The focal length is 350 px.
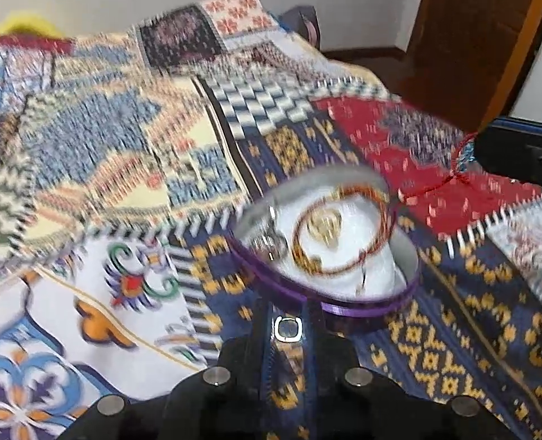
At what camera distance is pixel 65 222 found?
0.662ft

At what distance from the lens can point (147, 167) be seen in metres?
0.244

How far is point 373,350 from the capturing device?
0.529 ft

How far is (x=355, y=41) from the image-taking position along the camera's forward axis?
1.756 meters

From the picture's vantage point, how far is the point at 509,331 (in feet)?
0.514

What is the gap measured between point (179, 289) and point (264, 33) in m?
0.572

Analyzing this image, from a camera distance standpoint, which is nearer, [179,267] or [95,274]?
[95,274]

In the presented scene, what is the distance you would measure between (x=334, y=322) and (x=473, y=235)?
118 mm

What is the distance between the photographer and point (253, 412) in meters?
0.070

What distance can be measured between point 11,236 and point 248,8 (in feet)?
2.101

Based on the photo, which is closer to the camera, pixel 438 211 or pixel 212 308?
pixel 212 308

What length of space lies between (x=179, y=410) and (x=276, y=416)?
0.299 ft

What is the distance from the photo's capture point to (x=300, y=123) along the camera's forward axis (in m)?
0.285

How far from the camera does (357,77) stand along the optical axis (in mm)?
458

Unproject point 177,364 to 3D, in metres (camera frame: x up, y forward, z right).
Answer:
(-0.070, 0.154, -0.046)

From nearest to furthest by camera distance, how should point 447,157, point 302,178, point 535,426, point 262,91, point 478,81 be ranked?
1. point 535,426
2. point 302,178
3. point 447,157
4. point 262,91
5. point 478,81

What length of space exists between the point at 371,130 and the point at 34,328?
285 mm

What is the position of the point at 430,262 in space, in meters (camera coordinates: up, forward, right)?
(-0.026, 0.193, 0.097)

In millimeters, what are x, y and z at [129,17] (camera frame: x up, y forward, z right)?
(773, 1078, -551)

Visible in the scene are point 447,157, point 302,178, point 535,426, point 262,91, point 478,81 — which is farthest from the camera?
point 478,81

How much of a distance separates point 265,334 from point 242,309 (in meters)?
0.087

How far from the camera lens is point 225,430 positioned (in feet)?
0.216

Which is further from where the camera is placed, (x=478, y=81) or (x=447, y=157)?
(x=478, y=81)
